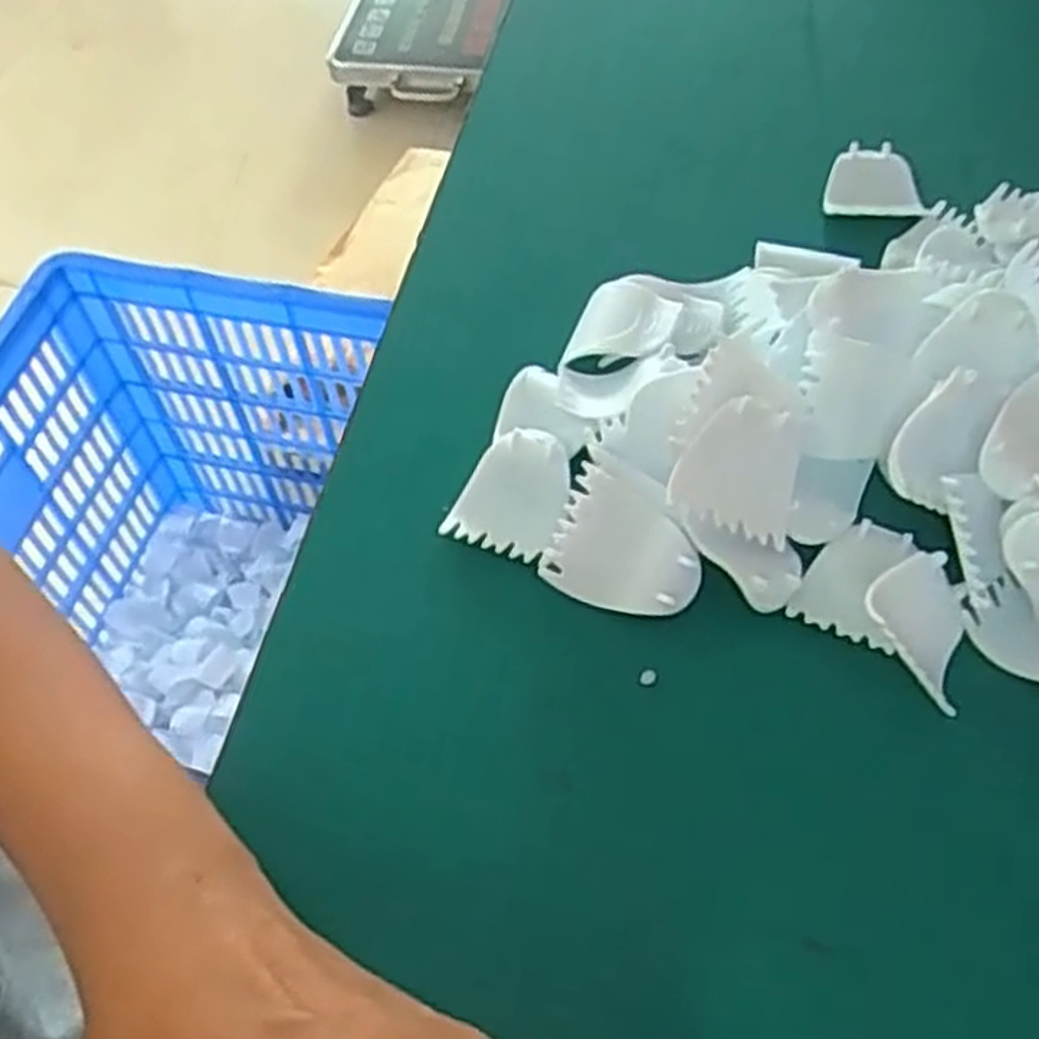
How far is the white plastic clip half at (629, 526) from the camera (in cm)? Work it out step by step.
Edge pixels: (561, 521), (699, 586)
Physical size ~ 4.9 cm
Size in the image = sqrt((699 - 561)**2 + (586 - 521)**2) = 153 px
Focal length ~ 1060 px
Depth = focal length * physical size / size in the image = 1060 * 4.9 / 153 = 33.9 cm
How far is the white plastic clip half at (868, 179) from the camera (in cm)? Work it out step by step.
Edge pixels: (822, 209), (926, 209)
Physical size ~ 4.5 cm
Size in the image = 926 - 822 = 104 px
Depth = focal length * physical size / size in the image = 1060 * 4.5 / 104 = 45.9 cm
